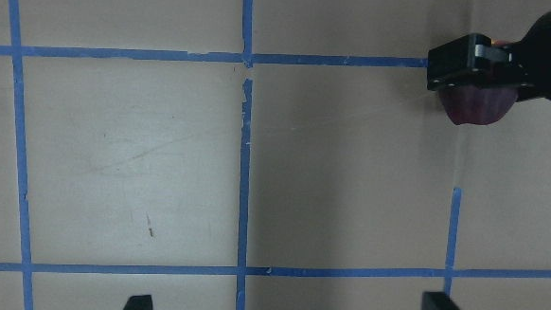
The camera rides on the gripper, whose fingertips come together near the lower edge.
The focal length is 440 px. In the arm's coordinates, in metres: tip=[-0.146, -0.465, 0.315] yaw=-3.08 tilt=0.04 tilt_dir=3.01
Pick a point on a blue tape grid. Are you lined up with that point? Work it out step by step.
Blue tape grid: at (15, 50)
Going straight down, the gripper lands at: (252, 162)
Gap right in the image: about -0.242 m
Gap up in the image: about 0.123 m
Image right, in the arm's axes = (cos(yaw), sin(yaw)) = (cos(-3.08), sin(-3.08)) = (-0.998, -0.062)
Image up, in the arm's axes = (-sin(yaw), cos(yaw)) = (0.062, -0.998)
Move = gap right * image right + gap up * image up = -0.242 * (-0.998, -0.062) + 0.123 * (0.062, -0.998) = (0.249, -0.108) m
Target = tip + move = (-0.146, -0.465) + (0.249, -0.108) = (0.103, -0.573) m
Distance to move = sqrt(0.249^2 + (-0.108)^2) = 0.271 m
Lined up (within 0.02 m)? 0.271 >= 0.02, so no
